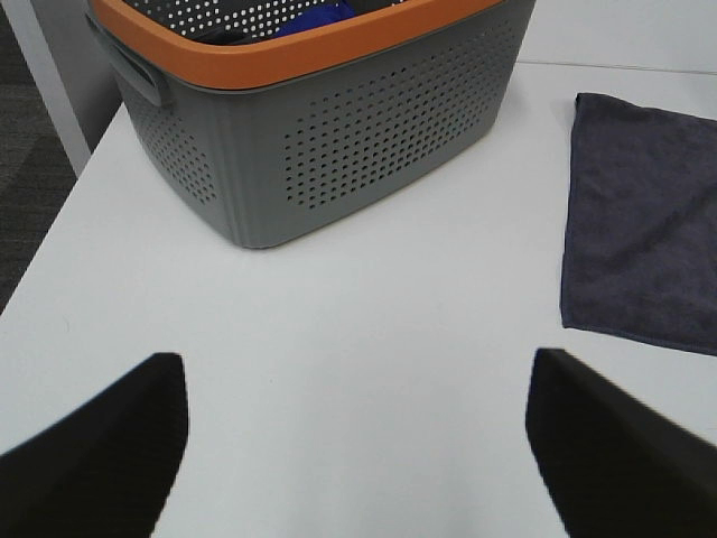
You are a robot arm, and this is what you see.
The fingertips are 9.8 in off the table.
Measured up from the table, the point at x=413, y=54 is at 6.0 in.
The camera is 14.2 in above the table.
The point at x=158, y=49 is 7.3 in above the table.
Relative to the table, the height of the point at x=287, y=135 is 4.8 in.
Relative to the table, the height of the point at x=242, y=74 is 7.2 in.
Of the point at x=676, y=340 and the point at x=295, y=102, the point at x=295, y=102 is higher.
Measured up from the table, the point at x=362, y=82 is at 5.7 in.
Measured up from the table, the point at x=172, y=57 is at 7.3 in.
